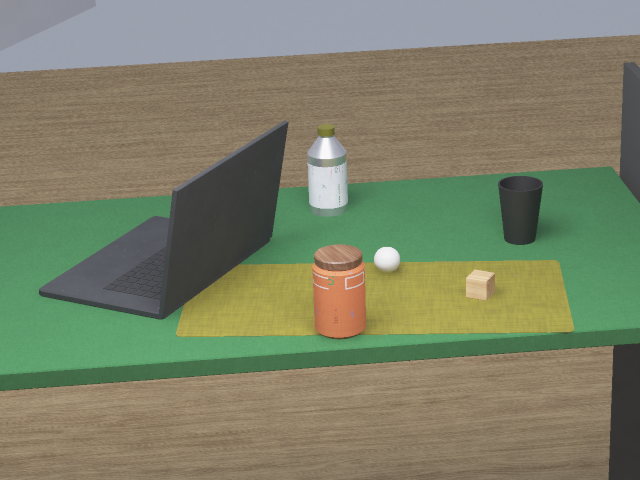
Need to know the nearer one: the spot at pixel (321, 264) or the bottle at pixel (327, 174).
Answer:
The spot at pixel (321, 264).
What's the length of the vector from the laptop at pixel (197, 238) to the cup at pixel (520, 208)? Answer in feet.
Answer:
~1.8 ft.
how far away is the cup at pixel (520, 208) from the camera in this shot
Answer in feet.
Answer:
~9.2 ft.
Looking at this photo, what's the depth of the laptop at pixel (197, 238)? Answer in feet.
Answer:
~8.6 ft.
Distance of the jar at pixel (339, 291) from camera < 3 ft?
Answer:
No.
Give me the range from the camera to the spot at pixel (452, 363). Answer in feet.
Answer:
~14.5 ft.
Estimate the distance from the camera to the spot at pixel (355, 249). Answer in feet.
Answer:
~8.2 ft.
